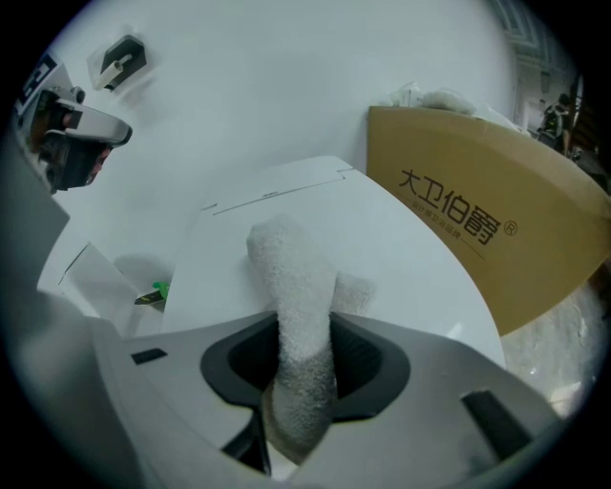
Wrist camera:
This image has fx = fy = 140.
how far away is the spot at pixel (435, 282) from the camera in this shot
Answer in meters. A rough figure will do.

0.12 m.

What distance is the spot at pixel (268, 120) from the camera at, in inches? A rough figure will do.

16 in.

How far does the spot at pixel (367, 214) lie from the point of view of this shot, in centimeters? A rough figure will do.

20 cm.

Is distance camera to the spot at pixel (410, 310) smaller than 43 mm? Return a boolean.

False

